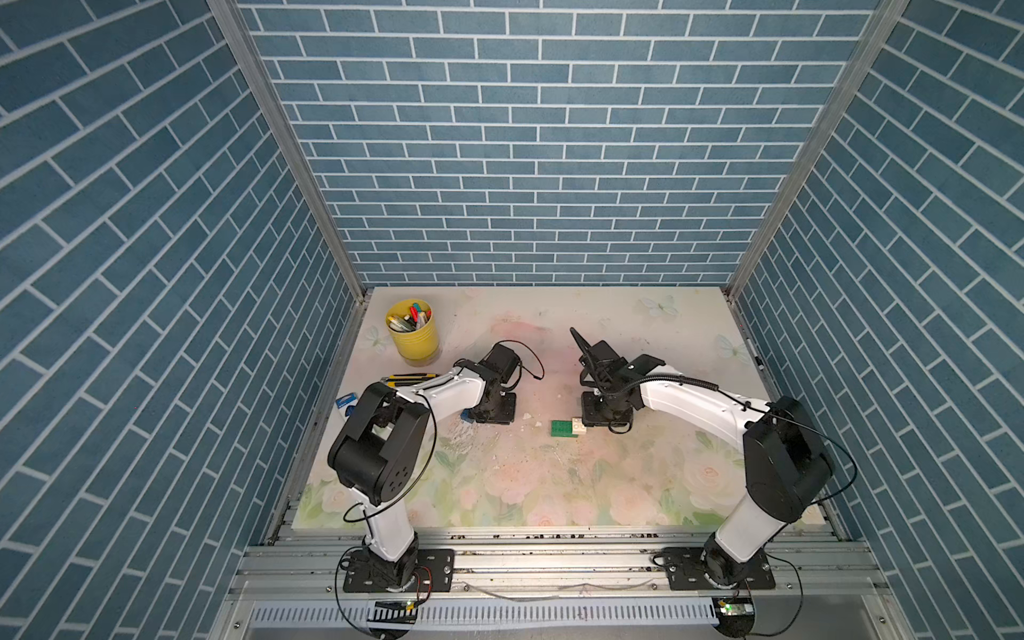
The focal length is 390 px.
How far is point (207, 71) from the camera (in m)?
0.68
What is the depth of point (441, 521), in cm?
81.3
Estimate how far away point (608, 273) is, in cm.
122.2
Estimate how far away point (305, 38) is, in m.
0.76
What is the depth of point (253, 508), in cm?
79.4
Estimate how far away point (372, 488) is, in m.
0.48
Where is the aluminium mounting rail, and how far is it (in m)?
(509, 582), 0.745 m
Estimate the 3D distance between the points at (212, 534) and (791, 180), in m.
1.43
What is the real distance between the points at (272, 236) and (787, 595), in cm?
126.7
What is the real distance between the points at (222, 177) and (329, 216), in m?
0.33
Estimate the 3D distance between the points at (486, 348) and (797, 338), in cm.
79.7
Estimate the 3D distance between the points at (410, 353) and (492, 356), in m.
0.33
